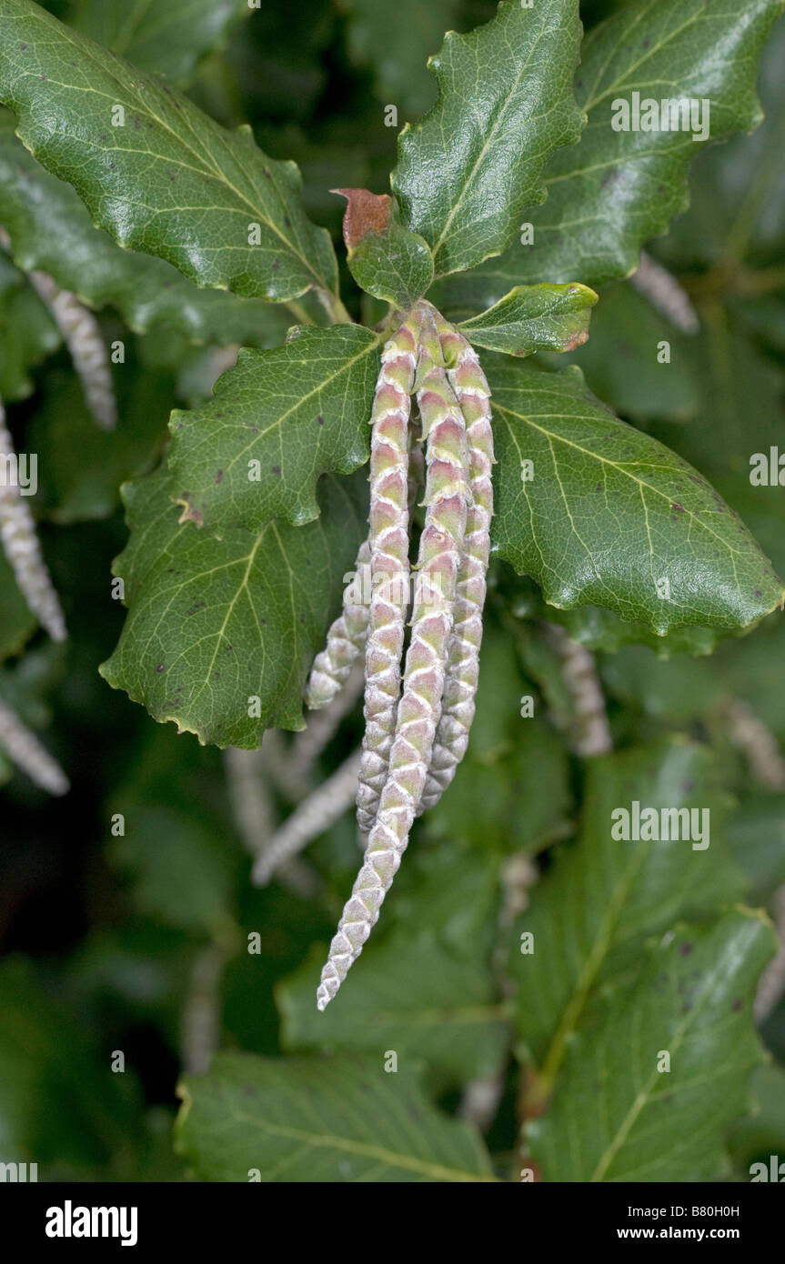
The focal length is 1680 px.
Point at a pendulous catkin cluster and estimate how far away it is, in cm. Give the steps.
Location: (437, 605)
Edges: (321, 1008), (443, 321)
Apparent size = sqrt((443 - 321)^2 + (1008 - 321)^2) = 698 px
Actual size: about 11.7 cm
Distance from the camera = focal length * actual size / apparent size = 1680 * 11.7 / 698 = 28.2 cm
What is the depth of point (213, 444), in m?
0.28
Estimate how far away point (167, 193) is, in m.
0.30
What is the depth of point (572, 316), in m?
0.30
